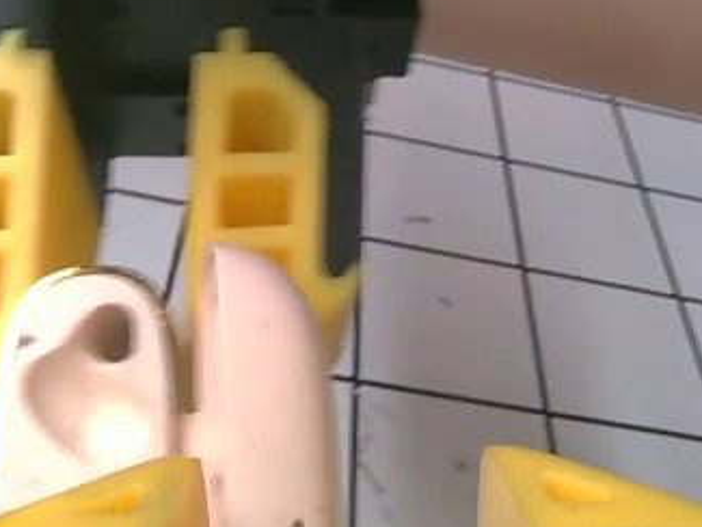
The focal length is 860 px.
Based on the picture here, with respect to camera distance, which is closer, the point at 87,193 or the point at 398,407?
the point at 87,193

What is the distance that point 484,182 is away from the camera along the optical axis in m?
0.560

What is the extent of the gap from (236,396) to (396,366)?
13.90 inches

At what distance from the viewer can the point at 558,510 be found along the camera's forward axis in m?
0.076

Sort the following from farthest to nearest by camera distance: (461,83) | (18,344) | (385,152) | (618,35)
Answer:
1. (618,35)
2. (461,83)
3. (385,152)
4. (18,344)

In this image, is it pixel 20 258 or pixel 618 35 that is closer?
pixel 20 258

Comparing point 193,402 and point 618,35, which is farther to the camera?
point 618,35

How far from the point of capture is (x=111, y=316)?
112 millimetres

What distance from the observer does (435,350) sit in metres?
0.457

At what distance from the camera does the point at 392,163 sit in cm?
55.1

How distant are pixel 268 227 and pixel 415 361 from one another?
33.2cm

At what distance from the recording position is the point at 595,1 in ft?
2.270

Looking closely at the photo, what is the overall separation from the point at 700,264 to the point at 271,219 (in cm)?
48.7

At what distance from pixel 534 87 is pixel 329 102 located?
0.555 meters

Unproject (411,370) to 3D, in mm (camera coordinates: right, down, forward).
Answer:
(31, 54, 444)

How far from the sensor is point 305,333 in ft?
0.329

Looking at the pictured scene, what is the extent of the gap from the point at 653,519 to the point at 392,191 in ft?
1.522

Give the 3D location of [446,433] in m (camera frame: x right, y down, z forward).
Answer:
(0.046, 0.081, 0.425)

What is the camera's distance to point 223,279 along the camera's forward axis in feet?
0.329

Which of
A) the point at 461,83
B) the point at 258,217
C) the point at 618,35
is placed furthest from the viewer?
the point at 618,35

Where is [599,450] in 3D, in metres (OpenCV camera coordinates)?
(0.124, 0.092, 0.439)

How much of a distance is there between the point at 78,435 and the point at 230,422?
0.089 feet

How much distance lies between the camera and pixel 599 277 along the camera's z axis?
1.724 feet
